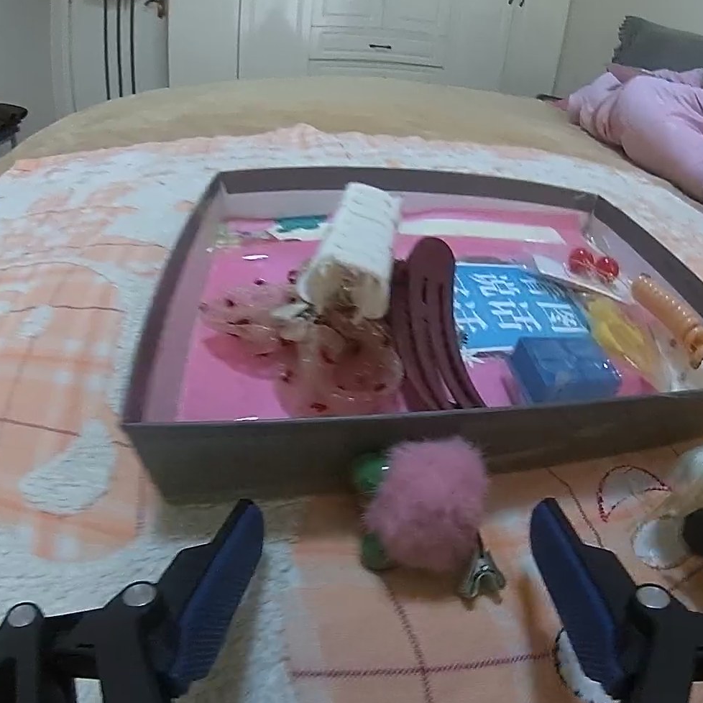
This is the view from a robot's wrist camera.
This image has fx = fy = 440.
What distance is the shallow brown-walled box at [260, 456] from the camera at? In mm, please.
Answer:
123
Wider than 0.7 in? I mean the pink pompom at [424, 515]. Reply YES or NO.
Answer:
YES
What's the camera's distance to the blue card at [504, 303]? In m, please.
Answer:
0.234
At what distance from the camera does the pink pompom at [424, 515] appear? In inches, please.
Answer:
4.3
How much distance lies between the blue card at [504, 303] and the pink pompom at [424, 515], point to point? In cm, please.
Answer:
15.7
